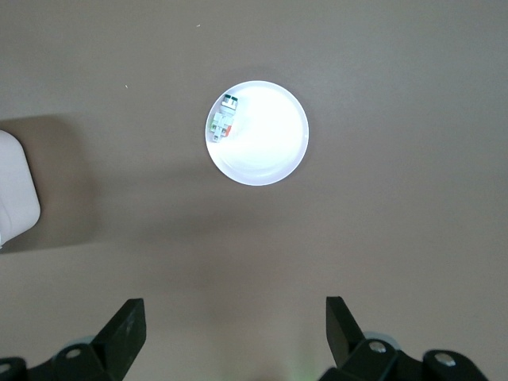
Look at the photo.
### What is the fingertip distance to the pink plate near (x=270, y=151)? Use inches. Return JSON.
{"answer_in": 16.8}

